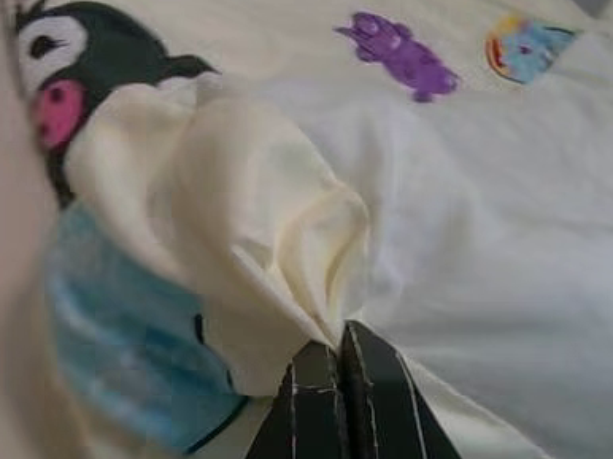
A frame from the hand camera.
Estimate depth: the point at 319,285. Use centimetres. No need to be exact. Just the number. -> 11
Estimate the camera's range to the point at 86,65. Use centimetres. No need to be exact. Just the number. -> 33
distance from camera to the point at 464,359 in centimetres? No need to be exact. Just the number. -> 13
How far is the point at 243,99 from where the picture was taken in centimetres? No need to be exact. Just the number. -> 14
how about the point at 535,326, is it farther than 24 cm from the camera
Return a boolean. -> False
